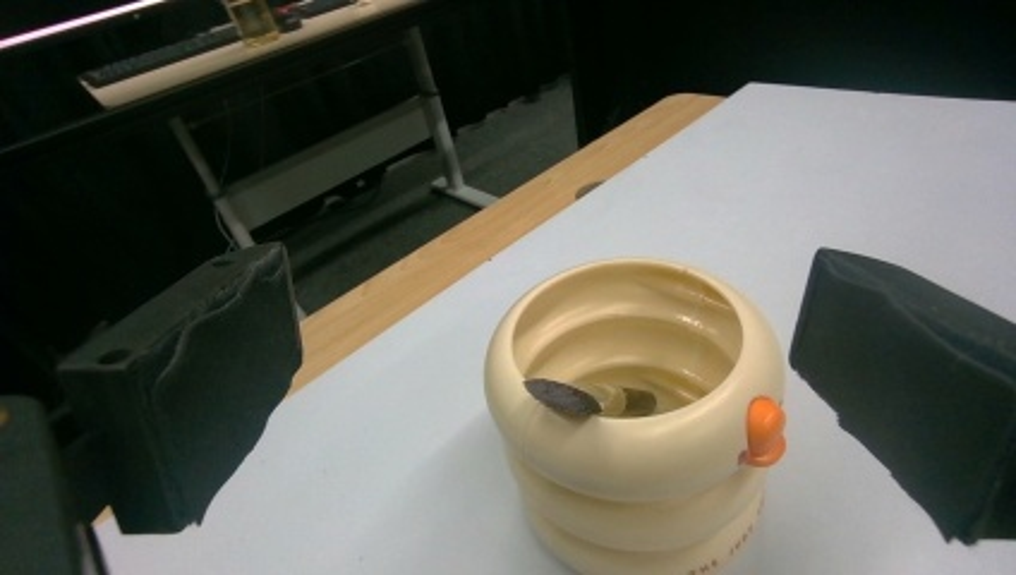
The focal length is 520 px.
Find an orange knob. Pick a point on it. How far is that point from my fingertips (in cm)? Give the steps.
Where the fingertips would meet: at (554, 297), depth ≈ 11.2 cm
Orange knob: at (765, 430), depth ≈ 14.9 cm
Forward = object depth − fingertip depth = 14.9 − 11.2 = 3.7 cm
Right of the fingertips ≈ 6.4 cm
Down from the fingertips ≈ 3.9 cm
Total distance = √(forward² + right² + down²) = √(3.7² + 6.4² + 3.9²) = 8.4 cm
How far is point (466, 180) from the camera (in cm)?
203.4
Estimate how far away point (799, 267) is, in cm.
33.5
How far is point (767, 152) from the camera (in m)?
0.46
